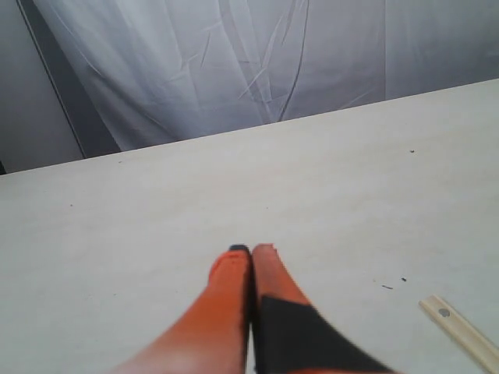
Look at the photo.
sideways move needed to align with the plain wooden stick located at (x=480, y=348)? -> 16.5 cm to the right
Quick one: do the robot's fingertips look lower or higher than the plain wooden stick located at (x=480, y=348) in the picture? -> Higher
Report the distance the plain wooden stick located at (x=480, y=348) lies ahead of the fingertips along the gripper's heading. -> Approximately 11.4 cm
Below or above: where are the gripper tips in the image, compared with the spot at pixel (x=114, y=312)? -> Above
